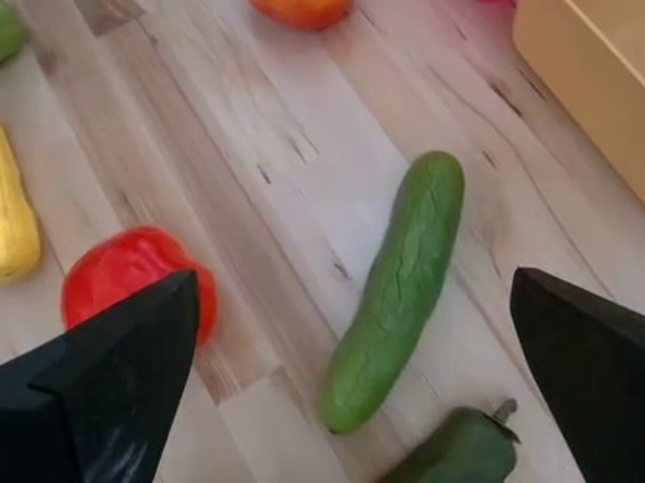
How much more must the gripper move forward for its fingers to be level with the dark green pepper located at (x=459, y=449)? The dark green pepper located at (x=459, y=449): 3.7 in.
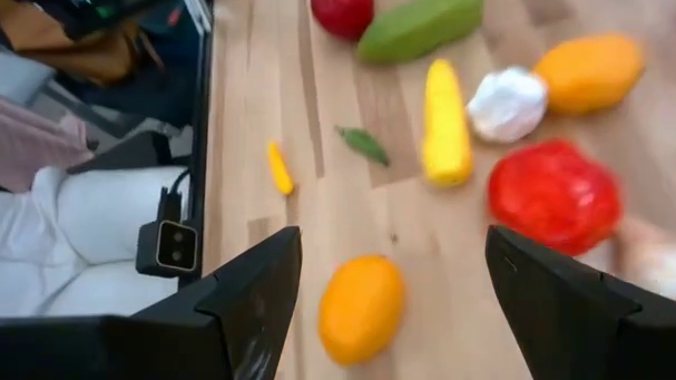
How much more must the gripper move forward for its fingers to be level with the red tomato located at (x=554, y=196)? The red tomato located at (x=554, y=196): 4.2 in.
